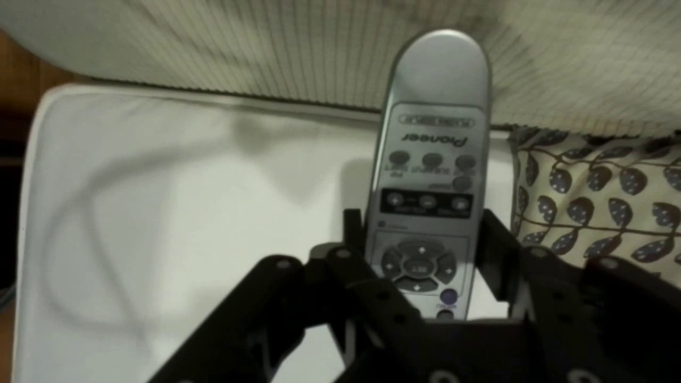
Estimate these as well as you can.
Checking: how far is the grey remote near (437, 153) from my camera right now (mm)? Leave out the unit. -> 149
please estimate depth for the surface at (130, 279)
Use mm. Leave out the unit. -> 267
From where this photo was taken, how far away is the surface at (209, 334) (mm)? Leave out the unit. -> 89
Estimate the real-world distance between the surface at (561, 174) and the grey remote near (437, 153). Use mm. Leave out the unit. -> 149
